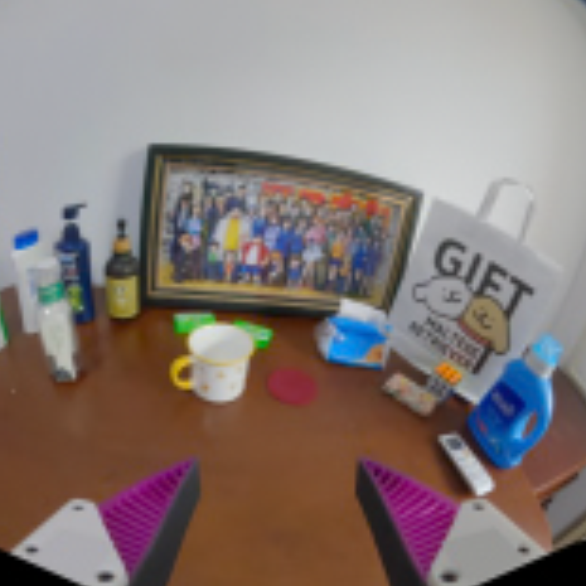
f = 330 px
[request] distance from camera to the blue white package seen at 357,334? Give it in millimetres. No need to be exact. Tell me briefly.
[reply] About 618 mm.
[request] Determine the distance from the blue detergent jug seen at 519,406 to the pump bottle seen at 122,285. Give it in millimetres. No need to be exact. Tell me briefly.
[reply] approx 736 mm
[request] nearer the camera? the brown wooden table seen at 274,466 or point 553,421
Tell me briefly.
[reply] Closer: the brown wooden table seen at 274,466
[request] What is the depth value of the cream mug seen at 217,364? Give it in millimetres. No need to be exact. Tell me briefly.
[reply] I'd estimate 431 mm.
